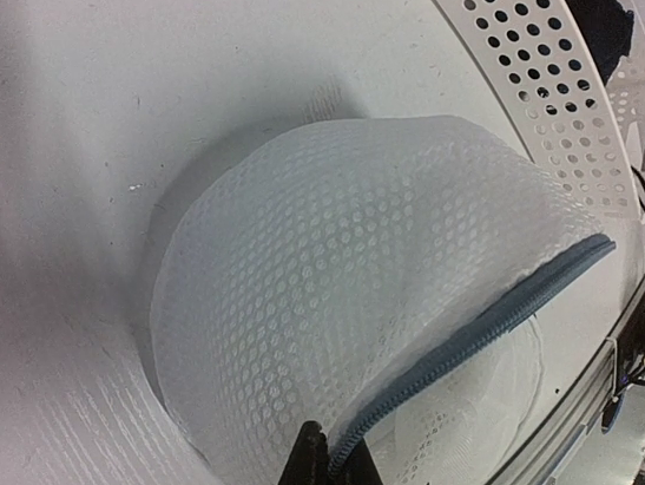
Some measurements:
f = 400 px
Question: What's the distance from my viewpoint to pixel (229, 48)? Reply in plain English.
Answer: Pixel (229, 48) sits 0.161 metres from the camera.

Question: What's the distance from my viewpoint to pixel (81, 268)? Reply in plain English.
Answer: Pixel (81, 268) sits 0.136 metres from the camera.

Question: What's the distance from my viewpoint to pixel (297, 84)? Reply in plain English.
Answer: Pixel (297, 84) sits 0.180 metres from the camera.

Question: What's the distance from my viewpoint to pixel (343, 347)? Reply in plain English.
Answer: Pixel (343, 347) sits 0.093 metres from the camera.

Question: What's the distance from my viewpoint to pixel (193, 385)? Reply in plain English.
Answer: Pixel (193, 385) sits 0.127 metres from the camera.

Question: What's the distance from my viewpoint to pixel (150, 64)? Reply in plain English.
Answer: Pixel (150, 64) sits 0.144 metres from the camera.

